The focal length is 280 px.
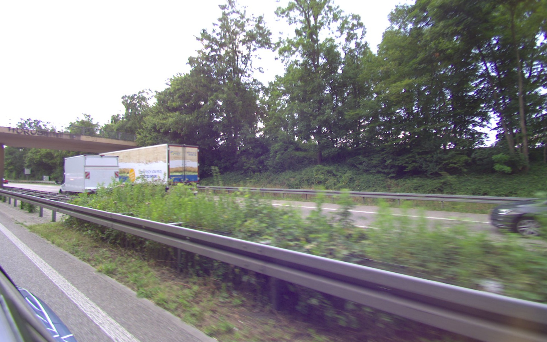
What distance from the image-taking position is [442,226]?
9.50m

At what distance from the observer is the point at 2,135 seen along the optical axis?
2703cm

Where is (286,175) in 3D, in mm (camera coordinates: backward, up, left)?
(-25309, -431, -1525)

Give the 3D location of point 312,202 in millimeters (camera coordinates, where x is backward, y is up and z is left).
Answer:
(-18151, -2024, -2770)

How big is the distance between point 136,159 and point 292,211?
50.3 feet

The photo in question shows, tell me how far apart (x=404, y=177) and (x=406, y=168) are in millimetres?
1132

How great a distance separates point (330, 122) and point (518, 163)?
39.1 feet

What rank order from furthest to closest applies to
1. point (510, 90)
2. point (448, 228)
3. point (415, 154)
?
point (415, 154)
point (510, 90)
point (448, 228)

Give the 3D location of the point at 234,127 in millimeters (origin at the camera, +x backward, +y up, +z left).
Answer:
(-28740, 4177, 3538)

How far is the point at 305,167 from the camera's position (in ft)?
83.8

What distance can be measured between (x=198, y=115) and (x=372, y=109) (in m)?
18.7

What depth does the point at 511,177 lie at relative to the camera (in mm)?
15494

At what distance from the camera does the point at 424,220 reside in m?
10.9

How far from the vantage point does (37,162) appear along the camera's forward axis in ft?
232

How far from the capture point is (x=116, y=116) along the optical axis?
49938 millimetres

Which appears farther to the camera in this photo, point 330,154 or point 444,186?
point 330,154

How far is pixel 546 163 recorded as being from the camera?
627 inches

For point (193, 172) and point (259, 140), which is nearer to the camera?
point (193, 172)

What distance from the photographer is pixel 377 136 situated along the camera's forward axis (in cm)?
2272

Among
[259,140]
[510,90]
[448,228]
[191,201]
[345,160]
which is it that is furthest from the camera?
[259,140]

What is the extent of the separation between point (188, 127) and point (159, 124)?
4.73 m

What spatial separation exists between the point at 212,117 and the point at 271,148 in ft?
25.4

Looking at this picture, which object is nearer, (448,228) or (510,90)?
(448,228)
